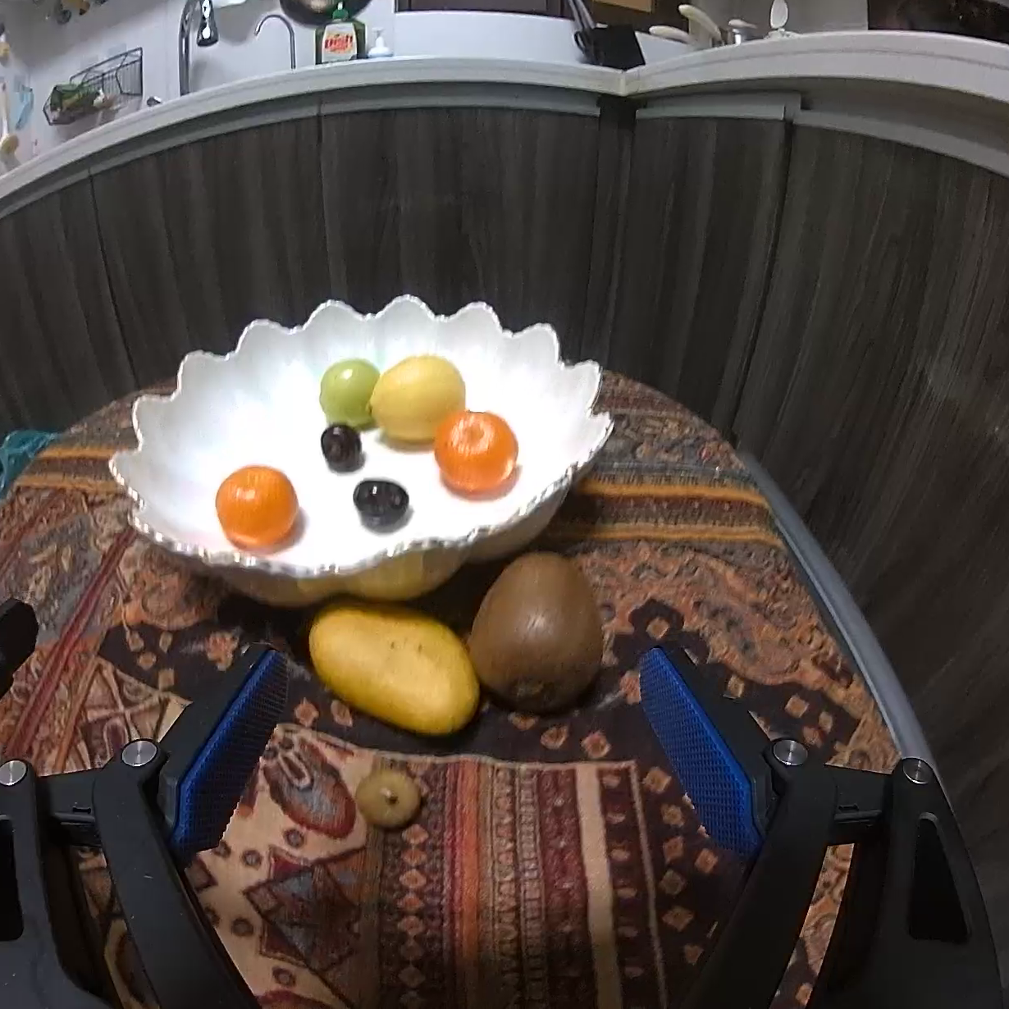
The small yellowish fruit is how far from the camera, in centimetres? Round it.
Answer:
15
the brown kiwi, width
[centimetres] Round it.
Answer:
5
how far between the yellow mango at (394, 667) and the white scalloped bowl at (192, 403)
[centimetres] Round it.
Answer:
24
